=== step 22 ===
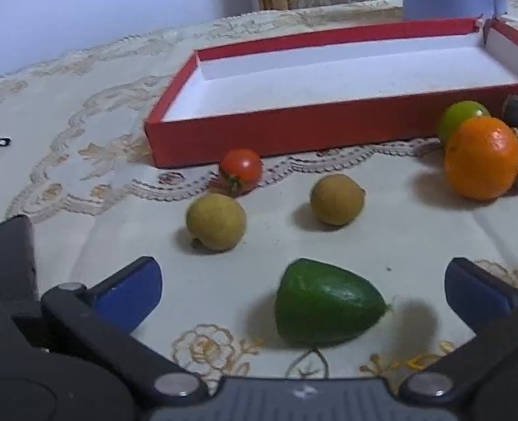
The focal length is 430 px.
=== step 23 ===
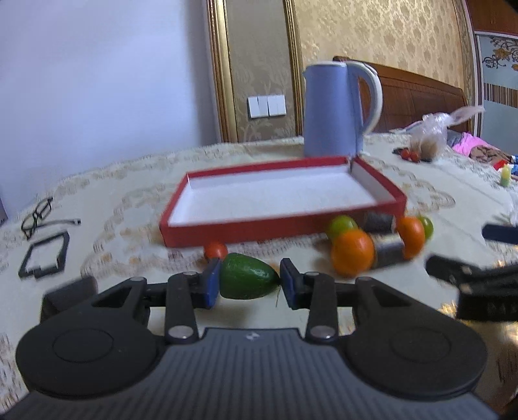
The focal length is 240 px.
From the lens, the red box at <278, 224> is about 266 mm away.
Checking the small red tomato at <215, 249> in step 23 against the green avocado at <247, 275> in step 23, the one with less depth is the green avocado.
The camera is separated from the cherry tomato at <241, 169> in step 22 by 245 mm.
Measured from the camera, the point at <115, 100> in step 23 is 842 mm away.
